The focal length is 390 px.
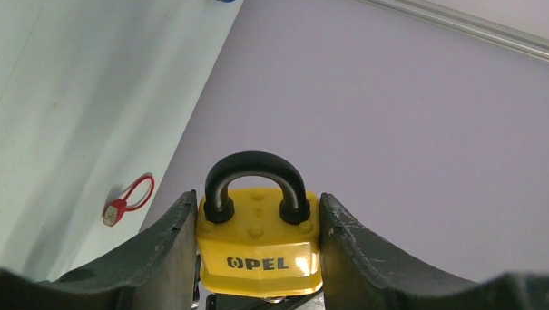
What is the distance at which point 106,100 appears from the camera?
0.47 m

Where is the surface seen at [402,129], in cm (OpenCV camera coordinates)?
(25.6, -5.2, 78.7)

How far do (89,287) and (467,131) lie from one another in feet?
2.72

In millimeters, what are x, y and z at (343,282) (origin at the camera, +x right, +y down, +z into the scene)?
(18, 33, 101)

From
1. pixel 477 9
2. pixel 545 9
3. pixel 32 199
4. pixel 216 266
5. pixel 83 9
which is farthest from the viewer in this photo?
pixel 477 9

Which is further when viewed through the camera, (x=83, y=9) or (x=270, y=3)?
(x=270, y=3)

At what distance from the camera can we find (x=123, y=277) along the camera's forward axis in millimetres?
74

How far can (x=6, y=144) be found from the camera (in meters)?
0.35

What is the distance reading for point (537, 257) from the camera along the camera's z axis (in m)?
0.73

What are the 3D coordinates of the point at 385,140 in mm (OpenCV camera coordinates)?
(221, -30, 786)

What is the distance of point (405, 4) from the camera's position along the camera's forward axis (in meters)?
0.82

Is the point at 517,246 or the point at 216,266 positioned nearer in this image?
the point at 216,266

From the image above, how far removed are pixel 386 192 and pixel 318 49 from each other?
0.33m

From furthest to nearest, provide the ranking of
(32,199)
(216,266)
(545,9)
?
(545,9), (32,199), (216,266)

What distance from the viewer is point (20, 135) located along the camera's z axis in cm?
35.9

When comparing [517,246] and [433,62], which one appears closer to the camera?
[517,246]

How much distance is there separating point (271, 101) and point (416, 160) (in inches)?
12.31

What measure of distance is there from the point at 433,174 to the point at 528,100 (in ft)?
0.81

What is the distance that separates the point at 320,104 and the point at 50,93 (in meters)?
0.53

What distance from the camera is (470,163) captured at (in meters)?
0.77

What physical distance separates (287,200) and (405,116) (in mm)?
716

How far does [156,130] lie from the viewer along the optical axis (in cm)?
63.3

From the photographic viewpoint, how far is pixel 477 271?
734 millimetres
